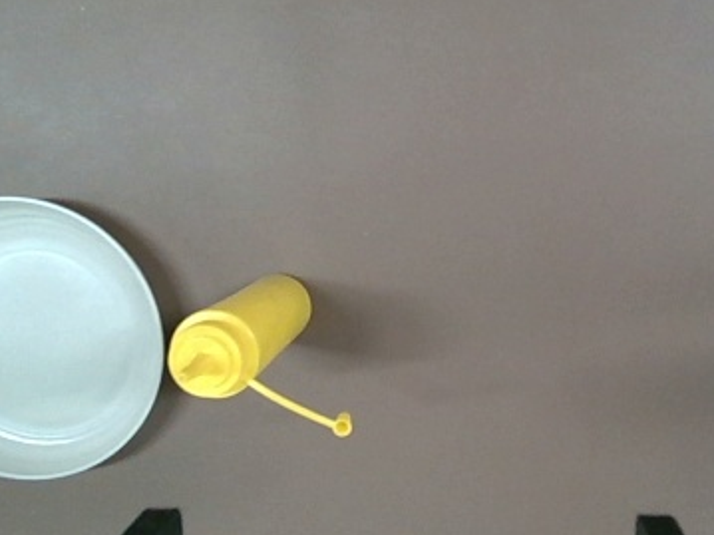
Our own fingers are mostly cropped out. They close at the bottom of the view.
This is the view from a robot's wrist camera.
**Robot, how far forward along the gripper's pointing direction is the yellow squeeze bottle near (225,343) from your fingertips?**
Around 23.6 cm forward.

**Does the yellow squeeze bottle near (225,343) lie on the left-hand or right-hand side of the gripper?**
Going by the photo, left.

